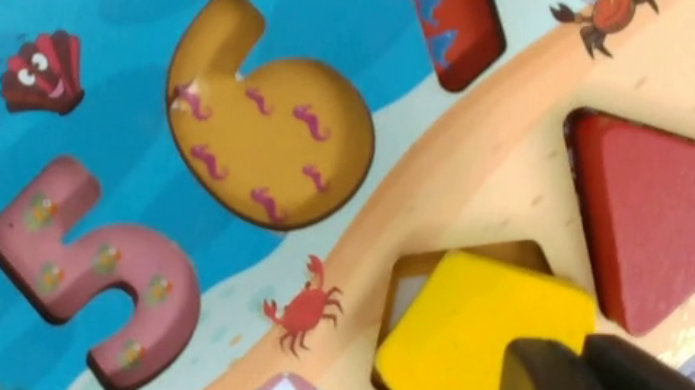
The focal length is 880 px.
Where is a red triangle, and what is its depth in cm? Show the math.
Pixel: (631, 169)
Endpoints: (630, 122), (630, 333)
Size in pixels = 333 - 122 = 211 px
Physical size: about 3.3 cm
Depth = focal length * physical size / size in pixels = 880 * 3.3 / 211 = 13.8 cm
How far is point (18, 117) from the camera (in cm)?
14.1
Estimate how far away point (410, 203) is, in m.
0.142
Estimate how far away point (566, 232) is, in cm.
14.2
